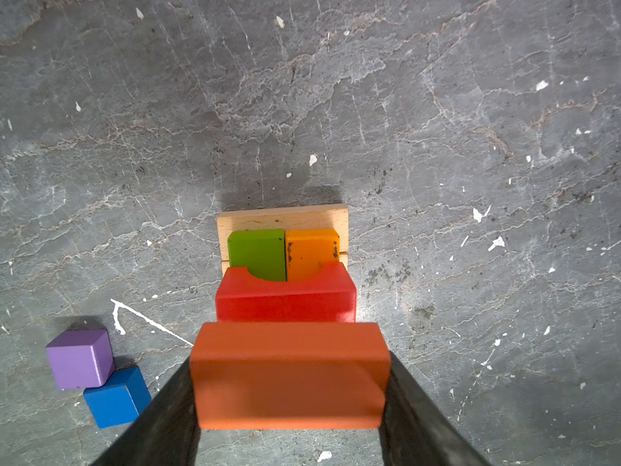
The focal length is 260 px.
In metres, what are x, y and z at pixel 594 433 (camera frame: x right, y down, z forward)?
(0.230, 0.153, 0.240)

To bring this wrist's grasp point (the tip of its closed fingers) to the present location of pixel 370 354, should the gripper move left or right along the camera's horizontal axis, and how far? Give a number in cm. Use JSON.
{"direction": "right", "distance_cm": 2.6}

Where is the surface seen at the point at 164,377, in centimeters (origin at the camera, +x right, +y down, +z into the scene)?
(-10.5, 9.6, 18.4)

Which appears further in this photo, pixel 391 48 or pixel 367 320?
pixel 367 320

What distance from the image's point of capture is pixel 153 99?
135 millimetres

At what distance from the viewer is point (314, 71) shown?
0.141 metres

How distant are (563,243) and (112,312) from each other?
0.303 m

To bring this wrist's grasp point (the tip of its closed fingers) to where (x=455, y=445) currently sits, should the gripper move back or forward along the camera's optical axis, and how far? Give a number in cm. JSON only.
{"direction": "back", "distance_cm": 3.1}

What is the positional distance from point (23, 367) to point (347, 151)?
258 millimetres

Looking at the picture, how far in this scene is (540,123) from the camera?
16.4 centimetres

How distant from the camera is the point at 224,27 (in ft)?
0.428

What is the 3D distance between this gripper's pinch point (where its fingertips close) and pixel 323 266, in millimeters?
55

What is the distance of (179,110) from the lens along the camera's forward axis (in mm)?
138

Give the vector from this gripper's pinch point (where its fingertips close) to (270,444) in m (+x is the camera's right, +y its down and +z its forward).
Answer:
(-0.024, 0.108, 0.114)

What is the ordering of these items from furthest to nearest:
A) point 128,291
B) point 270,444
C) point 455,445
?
point 270,444 > point 128,291 > point 455,445

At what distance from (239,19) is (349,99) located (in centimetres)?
7.0

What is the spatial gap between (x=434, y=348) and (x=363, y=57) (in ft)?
0.616

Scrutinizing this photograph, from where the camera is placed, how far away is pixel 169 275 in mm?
164

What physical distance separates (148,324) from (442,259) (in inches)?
7.90

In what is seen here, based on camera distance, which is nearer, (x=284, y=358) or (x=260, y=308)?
(x=284, y=358)

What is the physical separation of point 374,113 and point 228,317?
0.418 ft

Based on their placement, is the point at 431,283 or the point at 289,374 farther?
the point at 431,283

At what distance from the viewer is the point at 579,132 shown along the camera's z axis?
0.168m

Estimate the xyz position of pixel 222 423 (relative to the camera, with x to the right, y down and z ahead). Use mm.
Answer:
(-28, 56, 84)

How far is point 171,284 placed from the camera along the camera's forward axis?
0.165 meters

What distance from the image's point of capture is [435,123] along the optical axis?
0.157m

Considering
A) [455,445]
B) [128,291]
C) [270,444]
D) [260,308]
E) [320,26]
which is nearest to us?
[455,445]
